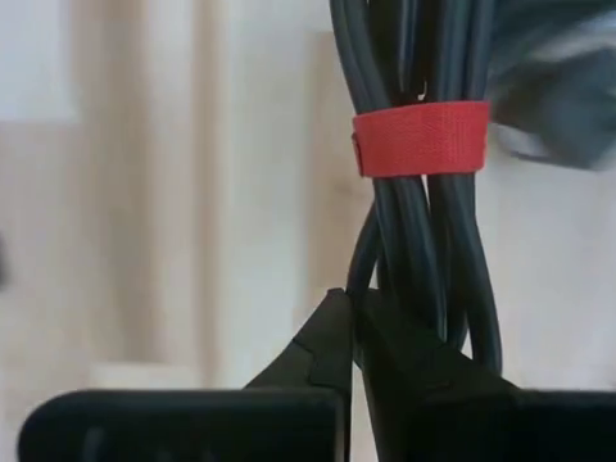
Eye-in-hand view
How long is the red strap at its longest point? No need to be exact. Approx. 3 centimetres.
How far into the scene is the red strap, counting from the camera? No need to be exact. Approx. 8 centimetres.
